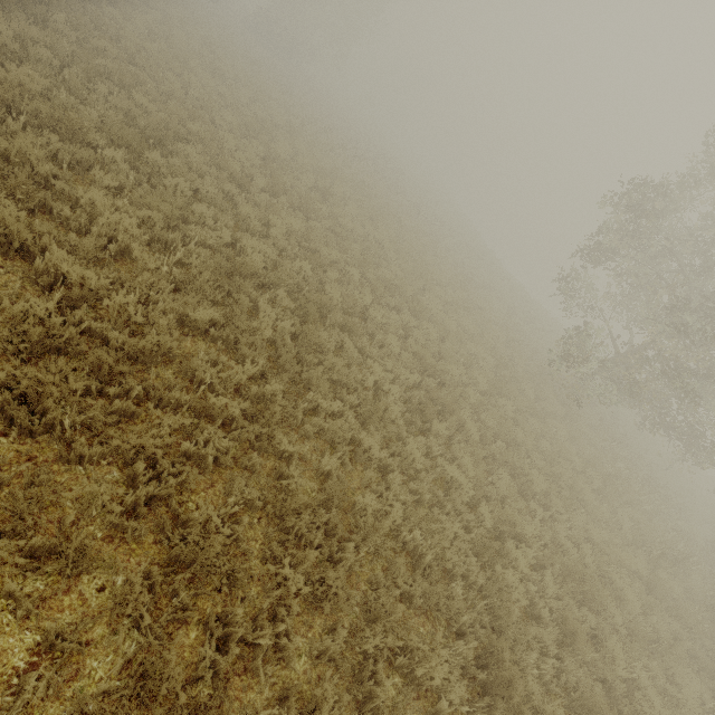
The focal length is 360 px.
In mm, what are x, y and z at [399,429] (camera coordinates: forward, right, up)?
(7266, 851, -1464)

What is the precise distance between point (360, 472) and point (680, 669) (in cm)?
807

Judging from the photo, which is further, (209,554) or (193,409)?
(193,409)

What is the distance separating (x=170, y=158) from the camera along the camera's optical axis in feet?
28.1

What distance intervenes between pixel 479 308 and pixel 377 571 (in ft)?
52.3

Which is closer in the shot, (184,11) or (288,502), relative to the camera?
(288,502)

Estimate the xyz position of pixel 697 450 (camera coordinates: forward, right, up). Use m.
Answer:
(15.27, 14.53, -3.98)

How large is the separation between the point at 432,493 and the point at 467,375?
14.7 ft

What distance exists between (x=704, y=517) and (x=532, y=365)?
39.9ft

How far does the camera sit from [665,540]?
11023mm

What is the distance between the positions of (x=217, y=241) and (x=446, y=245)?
19.2 metres

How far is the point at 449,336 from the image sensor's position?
12273mm

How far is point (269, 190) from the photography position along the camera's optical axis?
1136cm

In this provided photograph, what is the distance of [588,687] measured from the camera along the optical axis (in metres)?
5.20

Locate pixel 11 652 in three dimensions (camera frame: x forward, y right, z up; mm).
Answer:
(2695, -2607, -2228)

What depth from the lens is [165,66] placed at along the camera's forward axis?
41.2ft

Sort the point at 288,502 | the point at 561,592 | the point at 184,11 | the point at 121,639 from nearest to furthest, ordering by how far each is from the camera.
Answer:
1. the point at 121,639
2. the point at 288,502
3. the point at 561,592
4. the point at 184,11

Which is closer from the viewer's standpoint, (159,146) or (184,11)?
(159,146)

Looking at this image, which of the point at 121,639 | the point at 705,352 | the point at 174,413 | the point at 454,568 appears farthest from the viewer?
the point at 705,352

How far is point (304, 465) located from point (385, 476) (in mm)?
1598

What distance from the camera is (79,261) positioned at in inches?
202

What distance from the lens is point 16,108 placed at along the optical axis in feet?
21.3
